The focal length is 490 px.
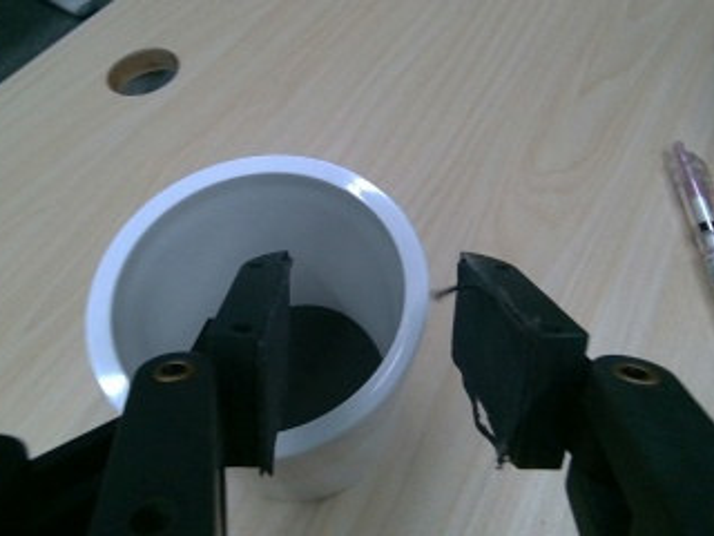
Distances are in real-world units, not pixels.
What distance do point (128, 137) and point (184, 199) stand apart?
17.5cm

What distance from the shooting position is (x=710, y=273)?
22.3 cm

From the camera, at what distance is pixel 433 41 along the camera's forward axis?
0.326 m

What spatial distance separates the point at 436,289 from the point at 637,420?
0.164 metres

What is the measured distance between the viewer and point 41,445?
0.191 meters

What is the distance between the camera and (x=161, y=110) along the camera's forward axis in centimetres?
29.7

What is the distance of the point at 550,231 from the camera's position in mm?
243

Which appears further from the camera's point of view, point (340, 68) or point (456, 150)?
point (340, 68)

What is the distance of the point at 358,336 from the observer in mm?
193

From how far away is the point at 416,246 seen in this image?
121mm

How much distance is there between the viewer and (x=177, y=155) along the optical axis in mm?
275

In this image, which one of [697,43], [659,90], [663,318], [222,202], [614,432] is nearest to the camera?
[614,432]

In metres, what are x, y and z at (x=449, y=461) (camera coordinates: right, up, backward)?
(0.035, -0.074, -0.187)

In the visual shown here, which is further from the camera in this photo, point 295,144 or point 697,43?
point 697,43

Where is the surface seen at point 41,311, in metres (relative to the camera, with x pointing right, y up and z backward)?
(-0.151, -0.021, -0.224)

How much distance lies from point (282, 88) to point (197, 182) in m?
0.180

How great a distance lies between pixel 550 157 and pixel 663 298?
0.092 meters

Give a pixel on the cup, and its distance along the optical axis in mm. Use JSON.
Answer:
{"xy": [195, 224], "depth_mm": 152}
